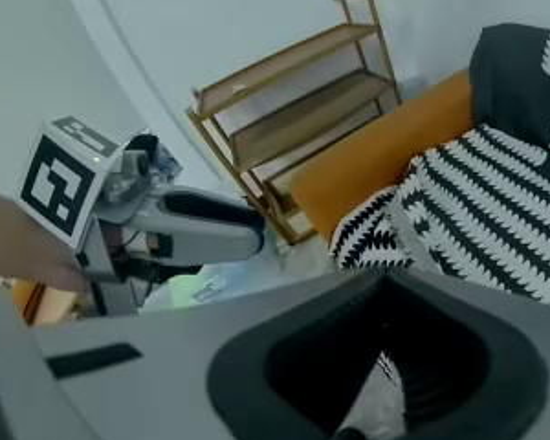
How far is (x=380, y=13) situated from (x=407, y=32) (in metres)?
0.138

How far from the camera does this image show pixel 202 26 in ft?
3.045

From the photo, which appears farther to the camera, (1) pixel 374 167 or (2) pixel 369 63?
(2) pixel 369 63

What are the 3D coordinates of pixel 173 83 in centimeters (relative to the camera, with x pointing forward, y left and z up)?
(105.4, 42.8, 49.6)

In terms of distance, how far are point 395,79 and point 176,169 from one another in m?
1.035

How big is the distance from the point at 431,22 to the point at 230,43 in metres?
0.757

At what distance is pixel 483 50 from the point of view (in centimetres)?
46.3

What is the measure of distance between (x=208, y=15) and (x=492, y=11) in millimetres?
973

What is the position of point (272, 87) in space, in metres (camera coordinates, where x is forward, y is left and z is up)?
(1.106, 0.039, 0.540)

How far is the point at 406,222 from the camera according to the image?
532mm

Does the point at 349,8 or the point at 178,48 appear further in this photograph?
the point at 178,48

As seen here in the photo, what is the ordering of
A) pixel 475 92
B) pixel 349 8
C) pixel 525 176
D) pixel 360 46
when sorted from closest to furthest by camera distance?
1. pixel 525 176
2. pixel 475 92
3. pixel 349 8
4. pixel 360 46

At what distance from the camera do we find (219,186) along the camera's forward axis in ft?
4.453

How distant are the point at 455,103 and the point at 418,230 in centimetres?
34.1

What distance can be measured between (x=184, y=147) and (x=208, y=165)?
0.428ft

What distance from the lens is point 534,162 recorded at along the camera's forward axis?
434 millimetres

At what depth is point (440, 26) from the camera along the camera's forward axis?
617mm

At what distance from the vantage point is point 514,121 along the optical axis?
0.465m

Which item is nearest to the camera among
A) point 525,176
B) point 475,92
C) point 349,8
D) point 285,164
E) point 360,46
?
point 525,176

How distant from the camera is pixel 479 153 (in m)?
0.535

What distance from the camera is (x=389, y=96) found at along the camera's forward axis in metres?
0.941

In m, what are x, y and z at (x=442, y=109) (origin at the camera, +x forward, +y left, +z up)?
(0.540, -0.389, 0.257)

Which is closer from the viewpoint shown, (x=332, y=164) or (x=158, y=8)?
(x=332, y=164)
